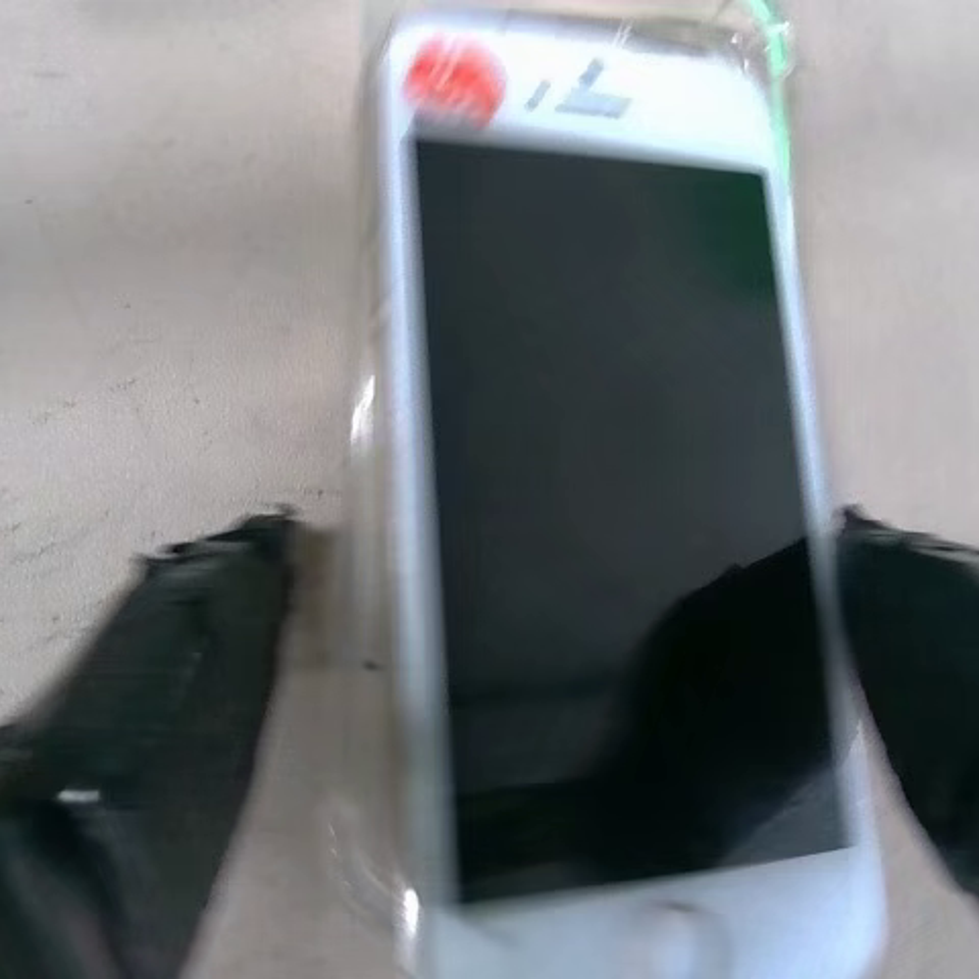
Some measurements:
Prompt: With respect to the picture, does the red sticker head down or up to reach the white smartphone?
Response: down

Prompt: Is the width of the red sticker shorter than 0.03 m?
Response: yes

